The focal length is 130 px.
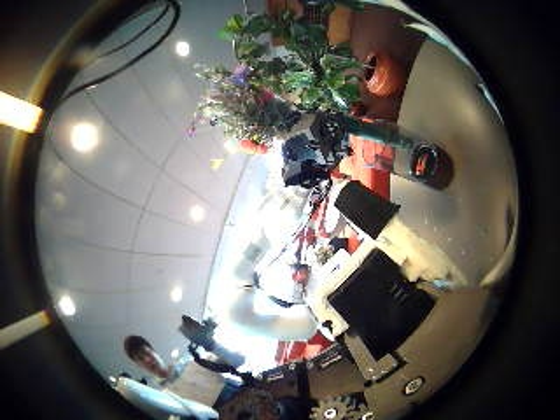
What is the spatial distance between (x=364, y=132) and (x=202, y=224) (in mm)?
2777

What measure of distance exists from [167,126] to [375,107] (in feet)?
10.685

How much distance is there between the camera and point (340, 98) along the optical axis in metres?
0.692

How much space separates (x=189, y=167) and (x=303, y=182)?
2.241 metres

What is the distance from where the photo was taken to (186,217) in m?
1.979

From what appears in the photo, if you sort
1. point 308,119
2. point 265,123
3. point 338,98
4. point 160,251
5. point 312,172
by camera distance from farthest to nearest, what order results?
point 160,251, point 338,98, point 312,172, point 265,123, point 308,119

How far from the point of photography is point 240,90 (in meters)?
0.227

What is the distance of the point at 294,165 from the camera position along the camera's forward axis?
1.116 ft

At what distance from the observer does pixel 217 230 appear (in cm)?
291.5

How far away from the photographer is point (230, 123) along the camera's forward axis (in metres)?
0.272

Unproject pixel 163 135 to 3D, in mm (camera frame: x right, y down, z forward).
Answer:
(-1527, -969, 1291)

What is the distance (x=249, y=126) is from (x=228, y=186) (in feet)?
10.164

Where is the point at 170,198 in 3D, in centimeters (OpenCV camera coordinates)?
(-156.2, -12.2, 162.8)

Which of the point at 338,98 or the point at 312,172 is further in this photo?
the point at 338,98

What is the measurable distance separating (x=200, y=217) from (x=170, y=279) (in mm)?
1237

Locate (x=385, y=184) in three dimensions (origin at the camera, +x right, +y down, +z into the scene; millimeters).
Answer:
(818, -165, 796)

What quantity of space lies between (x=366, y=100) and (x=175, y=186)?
3.734m

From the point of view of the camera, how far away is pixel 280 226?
0.417 meters

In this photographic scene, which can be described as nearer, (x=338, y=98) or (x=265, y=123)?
(x=265, y=123)

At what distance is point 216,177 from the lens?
2.648 meters

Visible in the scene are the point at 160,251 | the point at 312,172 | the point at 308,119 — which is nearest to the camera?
the point at 308,119

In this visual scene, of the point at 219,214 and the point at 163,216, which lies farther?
the point at 219,214

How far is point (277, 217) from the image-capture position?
1.391ft
